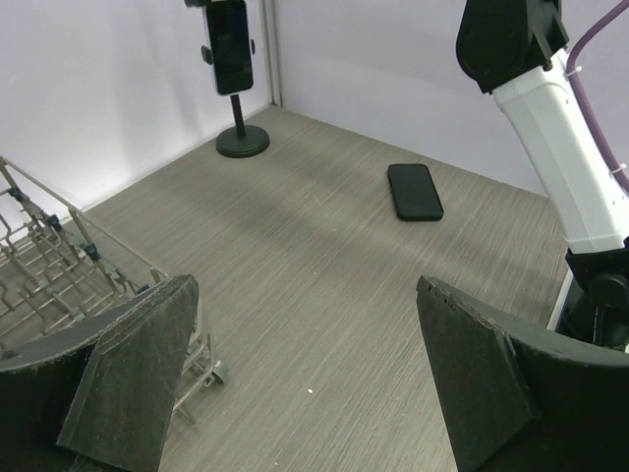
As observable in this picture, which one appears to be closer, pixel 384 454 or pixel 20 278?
pixel 384 454

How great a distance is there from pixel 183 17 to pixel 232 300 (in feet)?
1.784

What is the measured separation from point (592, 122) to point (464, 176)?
1.195 feet

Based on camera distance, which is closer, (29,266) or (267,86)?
(29,266)

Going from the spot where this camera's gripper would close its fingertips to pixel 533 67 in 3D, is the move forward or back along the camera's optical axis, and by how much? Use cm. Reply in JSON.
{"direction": "forward", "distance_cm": 18.2}

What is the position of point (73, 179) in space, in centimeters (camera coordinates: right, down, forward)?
(-41.9, -10.1, 66.2)

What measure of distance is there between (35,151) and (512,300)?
0.736 m

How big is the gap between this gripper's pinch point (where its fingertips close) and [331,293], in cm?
38.1

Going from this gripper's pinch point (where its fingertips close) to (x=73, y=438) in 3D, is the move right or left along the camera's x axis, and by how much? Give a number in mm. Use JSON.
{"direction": "left", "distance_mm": 42}

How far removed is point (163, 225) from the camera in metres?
0.633

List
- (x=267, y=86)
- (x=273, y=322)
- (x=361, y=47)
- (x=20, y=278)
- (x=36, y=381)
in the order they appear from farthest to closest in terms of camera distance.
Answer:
(x=267, y=86), (x=361, y=47), (x=20, y=278), (x=273, y=322), (x=36, y=381)

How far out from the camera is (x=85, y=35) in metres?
0.588

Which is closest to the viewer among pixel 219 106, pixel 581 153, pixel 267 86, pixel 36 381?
pixel 36 381

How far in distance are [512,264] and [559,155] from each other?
23.3 cm

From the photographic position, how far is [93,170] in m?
0.685

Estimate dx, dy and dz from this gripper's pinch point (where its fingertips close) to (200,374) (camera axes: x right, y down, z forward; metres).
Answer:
(-0.118, 0.127, 0.260)

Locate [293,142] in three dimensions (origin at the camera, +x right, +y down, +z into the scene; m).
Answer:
(-0.047, -0.203, 0.816)

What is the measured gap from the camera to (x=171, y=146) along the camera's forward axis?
802 millimetres

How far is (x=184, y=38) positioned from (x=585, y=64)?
0.680 metres

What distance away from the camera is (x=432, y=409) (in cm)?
40.9

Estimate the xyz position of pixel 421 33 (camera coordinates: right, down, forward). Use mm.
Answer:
(187, -360, 675)

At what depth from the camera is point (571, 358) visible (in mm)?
70

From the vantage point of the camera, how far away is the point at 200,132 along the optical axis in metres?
0.849

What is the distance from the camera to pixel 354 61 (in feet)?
2.582

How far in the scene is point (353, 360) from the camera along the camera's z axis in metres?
0.453

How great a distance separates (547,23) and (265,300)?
425 mm

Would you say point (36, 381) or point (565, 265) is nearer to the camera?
point (36, 381)
